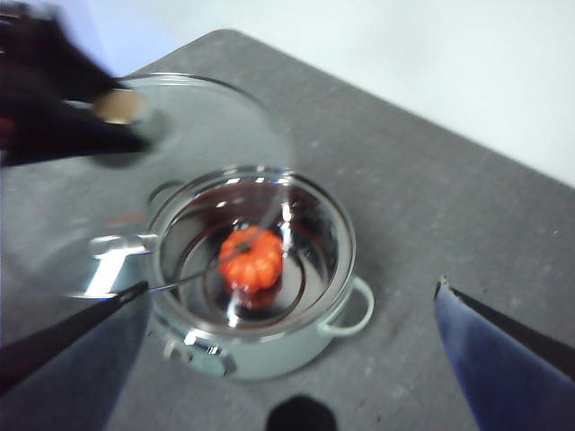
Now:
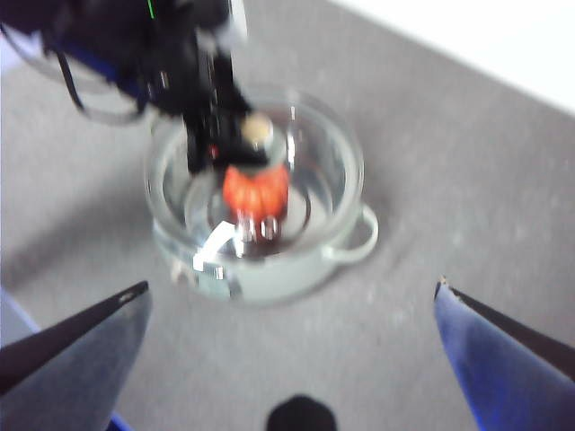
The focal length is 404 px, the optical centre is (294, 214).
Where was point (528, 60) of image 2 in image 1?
[511, 130]
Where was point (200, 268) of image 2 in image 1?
[193, 342]
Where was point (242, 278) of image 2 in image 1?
[236, 354]
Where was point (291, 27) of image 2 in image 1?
[286, 101]
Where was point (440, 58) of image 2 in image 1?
[427, 129]
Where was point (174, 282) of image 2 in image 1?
[167, 358]
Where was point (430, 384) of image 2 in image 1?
out of view
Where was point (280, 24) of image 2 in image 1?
[275, 98]
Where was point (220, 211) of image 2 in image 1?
[215, 281]
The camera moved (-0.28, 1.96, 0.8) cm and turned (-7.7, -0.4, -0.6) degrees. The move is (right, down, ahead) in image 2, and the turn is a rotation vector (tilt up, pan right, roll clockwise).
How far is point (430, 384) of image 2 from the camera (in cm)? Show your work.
Same point in image 1: out of view, so can't triangulate
Depth by eye: about 46.3 cm
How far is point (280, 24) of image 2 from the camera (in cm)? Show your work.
Same point in image 1: (275, 98)
Lens distortion: small
Without the rotation = (275, 98) rotated by (7.7, 0.4, 0.6) degrees = (279, 36)
Shift in y = 36 - 24 = 12 px
Pixels from centre = 36 - 214 = -178 px
Depth = (focal length * move down - pixels from centre * move ahead) / shift = (404 * 1.96 - (-178) * 0.8) / 12 = (791.84 - (-142.4)) / 12 = 934.24 / 12 = 77.9 cm
